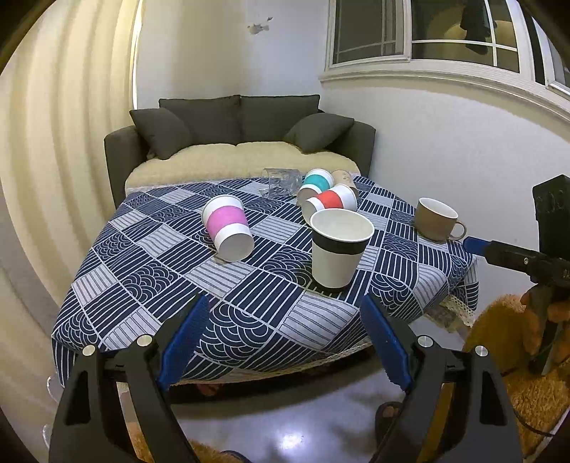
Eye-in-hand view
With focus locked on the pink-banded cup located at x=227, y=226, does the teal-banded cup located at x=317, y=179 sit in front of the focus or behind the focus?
Behind the focus

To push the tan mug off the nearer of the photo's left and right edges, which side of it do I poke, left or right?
Left

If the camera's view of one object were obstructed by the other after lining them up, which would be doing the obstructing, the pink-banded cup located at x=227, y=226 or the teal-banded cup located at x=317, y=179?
The pink-banded cup

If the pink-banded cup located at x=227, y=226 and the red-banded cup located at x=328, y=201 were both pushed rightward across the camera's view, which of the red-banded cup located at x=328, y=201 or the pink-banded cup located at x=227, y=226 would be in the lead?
The red-banded cup

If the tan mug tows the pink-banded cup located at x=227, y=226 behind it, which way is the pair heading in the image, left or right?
Right

